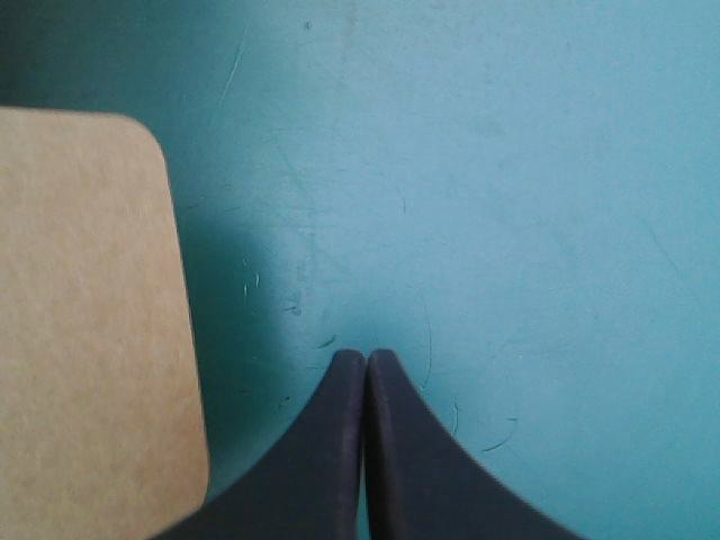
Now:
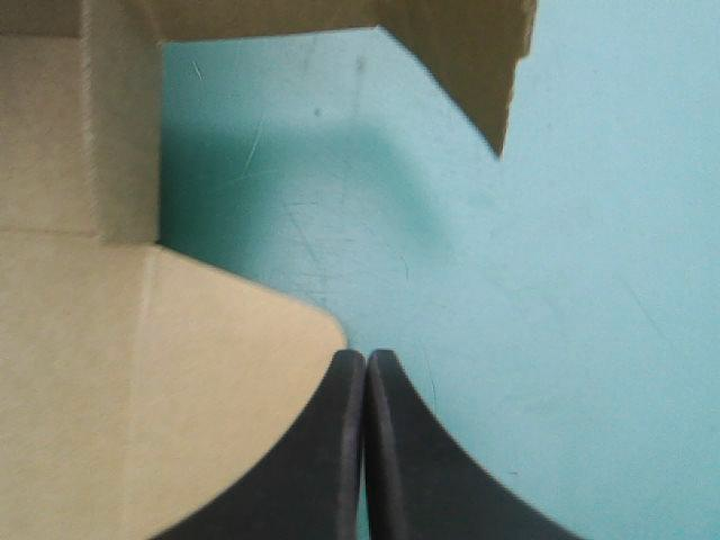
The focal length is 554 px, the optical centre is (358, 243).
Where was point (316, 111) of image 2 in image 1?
[307, 24]
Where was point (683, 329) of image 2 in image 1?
[701, 270]
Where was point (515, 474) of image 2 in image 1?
[515, 420]
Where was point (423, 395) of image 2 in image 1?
[419, 337]
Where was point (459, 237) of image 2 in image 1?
[463, 169]
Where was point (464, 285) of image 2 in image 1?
[466, 220]
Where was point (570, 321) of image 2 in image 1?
[581, 260]
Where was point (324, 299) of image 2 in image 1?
[314, 234]
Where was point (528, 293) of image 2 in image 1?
[536, 230]
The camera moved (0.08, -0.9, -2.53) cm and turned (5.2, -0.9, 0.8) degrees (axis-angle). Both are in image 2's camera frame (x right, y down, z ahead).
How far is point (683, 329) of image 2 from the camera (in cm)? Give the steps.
Match in image 1: (701, 270)
Lens distortion: small
Without the rotation = (701, 270) rotated by (-5.2, 0.9, -0.8) degrees = (717, 316)
Parallax in x = 717 - 683 = 34 px
Pixels from centre = 717 - 358 = 359 px
Depth = (focal length * move right - pixels from centre * move ahead) / parallax = (554 * 0.08 - 359 * (-2.53)) / 34 = (44.32 - (-908.27)) / 34 = 952.59 / 34 = 28.0 cm
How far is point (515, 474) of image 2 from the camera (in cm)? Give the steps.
Match in image 1: (515, 420)
Lens distortion: small
Without the rotation = (515, 420) rotated by (-5.2, 0.9, -0.8) degrees = (533, 476)
Parallax in x = 533 - 515 = 18 px
Pixels from centre = 533 - 358 = 175 px
Depth = (focal length * move right - pixels from centre * move ahead) / parallax = (554 * 0.08 - 175 * (-2.53)) / 18 = (44.32 - (-442.75)) / 18 = 487.07 / 18 = 27.1 cm
